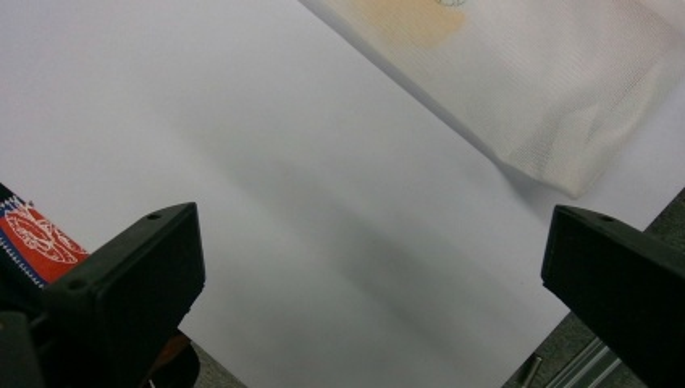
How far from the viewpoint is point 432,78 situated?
14.1cm

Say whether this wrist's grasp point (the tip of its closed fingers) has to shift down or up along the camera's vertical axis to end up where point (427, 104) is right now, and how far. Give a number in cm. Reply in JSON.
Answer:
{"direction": "up", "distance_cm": 4.3}

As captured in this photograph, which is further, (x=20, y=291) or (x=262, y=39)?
(x=20, y=291)

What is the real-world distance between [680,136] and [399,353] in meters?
0.144

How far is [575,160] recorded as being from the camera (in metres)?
0.137

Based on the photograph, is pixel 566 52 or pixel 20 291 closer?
pixel 566 52

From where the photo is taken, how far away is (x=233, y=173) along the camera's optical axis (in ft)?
0.483

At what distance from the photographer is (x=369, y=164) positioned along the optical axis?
0.476 ft

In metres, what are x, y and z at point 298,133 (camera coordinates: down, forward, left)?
(-0.025, 0.145, 0.018)

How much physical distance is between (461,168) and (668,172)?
0.083 meters

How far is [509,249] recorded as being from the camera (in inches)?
5.75

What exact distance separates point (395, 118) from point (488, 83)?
40 millimetres

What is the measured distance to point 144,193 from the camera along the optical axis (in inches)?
5.88

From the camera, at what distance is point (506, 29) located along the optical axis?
13.9cm

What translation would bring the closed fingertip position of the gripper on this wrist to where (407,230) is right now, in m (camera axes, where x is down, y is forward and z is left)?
(0.009, 0.034, -0.019)

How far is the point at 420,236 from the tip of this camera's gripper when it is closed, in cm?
4.4

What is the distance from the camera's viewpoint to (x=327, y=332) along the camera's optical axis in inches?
5.93

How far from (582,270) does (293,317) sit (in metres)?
0.110

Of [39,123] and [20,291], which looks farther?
[20,291]

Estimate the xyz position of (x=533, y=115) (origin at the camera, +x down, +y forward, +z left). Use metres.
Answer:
(-0.031, 0.140, -0.077)

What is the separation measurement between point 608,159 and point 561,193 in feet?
0.073

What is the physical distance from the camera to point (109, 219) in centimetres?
15.1

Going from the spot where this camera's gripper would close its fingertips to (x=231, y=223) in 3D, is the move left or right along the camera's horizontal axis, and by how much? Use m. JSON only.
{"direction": "left", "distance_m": 0.056}

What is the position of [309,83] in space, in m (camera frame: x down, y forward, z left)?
(-0.045, 0.143, 0.013)

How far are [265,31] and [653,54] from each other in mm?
154
